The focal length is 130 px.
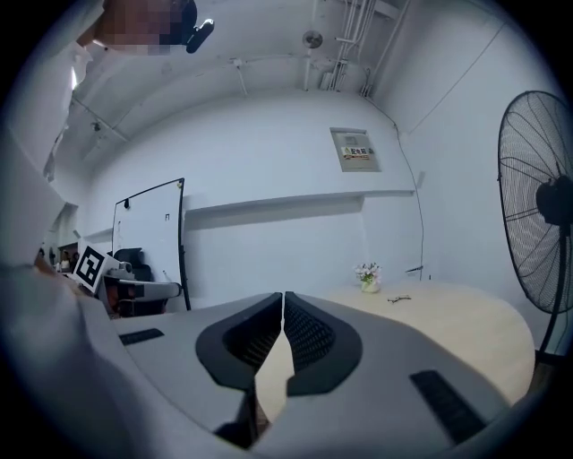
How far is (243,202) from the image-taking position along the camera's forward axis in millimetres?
1079

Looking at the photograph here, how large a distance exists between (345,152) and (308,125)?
473mm

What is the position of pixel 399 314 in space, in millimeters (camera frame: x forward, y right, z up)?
(382, 450, -348)

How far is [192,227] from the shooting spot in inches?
46.12

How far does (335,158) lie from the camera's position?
3.720 feet

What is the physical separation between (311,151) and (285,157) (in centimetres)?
25.0

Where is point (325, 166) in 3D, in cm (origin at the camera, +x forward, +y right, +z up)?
(112.1, 35.1, 54.0)

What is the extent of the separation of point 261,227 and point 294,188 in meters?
0.437

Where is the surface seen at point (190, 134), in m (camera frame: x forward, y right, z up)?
(1.235, -1.161, 1.109)

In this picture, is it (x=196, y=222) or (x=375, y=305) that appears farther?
(x=196, y=222)

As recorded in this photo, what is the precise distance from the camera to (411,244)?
1043mm

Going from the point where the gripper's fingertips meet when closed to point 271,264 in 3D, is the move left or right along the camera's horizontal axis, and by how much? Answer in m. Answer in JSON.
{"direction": "left", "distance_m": 0.119}

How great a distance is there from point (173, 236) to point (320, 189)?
129.1 cm

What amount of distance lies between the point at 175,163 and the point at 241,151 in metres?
0.815

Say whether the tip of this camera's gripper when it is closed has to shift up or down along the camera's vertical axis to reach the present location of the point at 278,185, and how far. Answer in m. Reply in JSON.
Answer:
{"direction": "up", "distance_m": 0.400}

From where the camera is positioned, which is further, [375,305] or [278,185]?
[278,185]

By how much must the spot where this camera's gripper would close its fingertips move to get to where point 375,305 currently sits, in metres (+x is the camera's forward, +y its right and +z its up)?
(0.411, 0.432, -0.321)

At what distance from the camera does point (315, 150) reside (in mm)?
1150

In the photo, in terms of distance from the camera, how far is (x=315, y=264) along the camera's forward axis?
3.757 feet

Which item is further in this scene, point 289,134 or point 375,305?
point 289,134

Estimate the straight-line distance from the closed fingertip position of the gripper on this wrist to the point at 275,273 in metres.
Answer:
1.087

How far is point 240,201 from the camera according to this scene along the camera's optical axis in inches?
42.37

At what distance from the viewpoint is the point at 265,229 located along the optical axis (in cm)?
118.3

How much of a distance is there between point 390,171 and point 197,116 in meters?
2.426

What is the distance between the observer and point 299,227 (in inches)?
46.90
